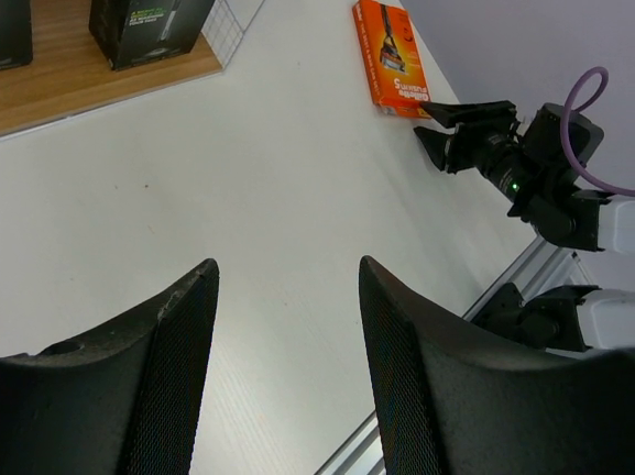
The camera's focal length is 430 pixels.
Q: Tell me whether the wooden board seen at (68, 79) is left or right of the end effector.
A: Left
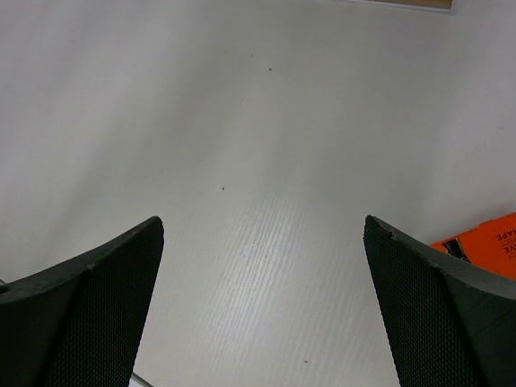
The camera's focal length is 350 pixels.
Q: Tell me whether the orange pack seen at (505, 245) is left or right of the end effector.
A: Right
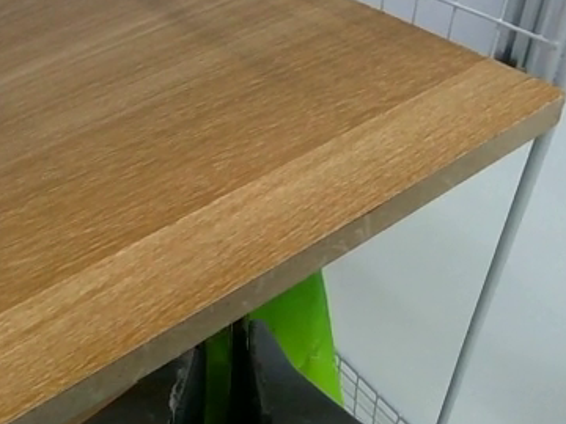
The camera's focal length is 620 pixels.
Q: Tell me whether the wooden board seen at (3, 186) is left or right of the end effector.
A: Left
